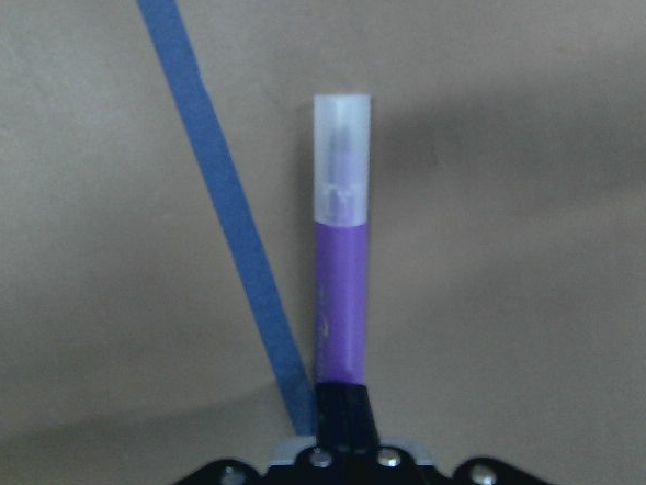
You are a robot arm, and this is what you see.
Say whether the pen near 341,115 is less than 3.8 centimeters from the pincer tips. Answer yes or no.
no
